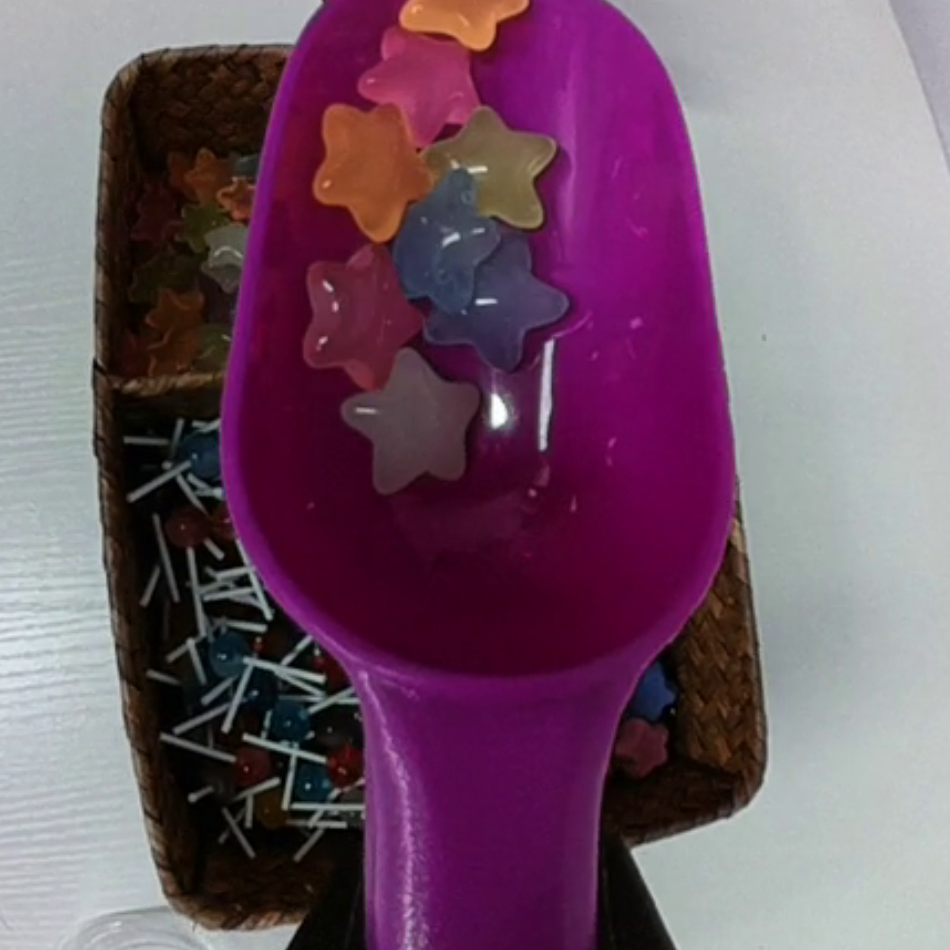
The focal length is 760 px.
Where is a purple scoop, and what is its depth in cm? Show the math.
Pixel: (494, 605)
Opposite edges: (229, 502), (731, 502)
Size in the image = 731 - 229 = 502 px
Actual size ≈ 5.1 cm
Distance from the camera = focal length * actual size / size in the image = 760 * 5.1 / 502 = 7.7 cm
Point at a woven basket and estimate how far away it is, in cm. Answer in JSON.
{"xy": [180, 100], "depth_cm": 21.8}
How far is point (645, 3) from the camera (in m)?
0.340
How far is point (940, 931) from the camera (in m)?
0.351
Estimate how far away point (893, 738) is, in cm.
34.4
